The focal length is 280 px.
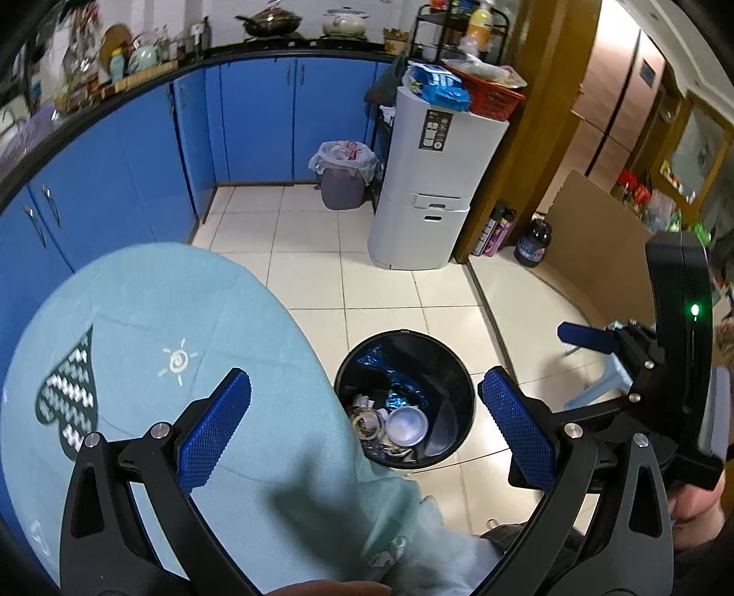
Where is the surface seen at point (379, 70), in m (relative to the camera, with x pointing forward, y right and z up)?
(1.021, 0.062, 1.048)

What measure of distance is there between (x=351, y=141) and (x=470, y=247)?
79.9 centimetres

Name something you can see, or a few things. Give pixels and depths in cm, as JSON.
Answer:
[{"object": "light teal cloth", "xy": [161, 330], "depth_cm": 24.7}, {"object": "round black trash bin", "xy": [452, 372], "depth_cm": 46.6}, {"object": "white plastic cup", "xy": [408, 425], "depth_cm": 56.1}]

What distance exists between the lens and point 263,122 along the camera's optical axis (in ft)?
3.794

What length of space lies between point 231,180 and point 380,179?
2.781 feet

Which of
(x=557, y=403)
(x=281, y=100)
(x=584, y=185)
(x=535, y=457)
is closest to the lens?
(x=535, y=457)

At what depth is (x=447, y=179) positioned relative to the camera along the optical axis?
87.1cm

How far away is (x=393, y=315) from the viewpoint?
1.047 m

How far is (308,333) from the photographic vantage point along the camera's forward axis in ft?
3.107

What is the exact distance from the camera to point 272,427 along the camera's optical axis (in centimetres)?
21.1

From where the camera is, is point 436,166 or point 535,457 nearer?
point 535,457

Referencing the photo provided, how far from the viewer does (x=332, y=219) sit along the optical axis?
4.443 ft

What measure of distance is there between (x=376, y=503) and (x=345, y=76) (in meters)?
1.463

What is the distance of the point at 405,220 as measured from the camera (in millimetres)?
1003

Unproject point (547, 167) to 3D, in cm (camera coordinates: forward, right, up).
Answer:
(97.4, 80.6, 56.3)

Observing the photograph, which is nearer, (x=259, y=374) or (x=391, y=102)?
(x=259, y=374)

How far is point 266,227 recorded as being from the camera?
4.121ft

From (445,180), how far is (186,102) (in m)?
1.089
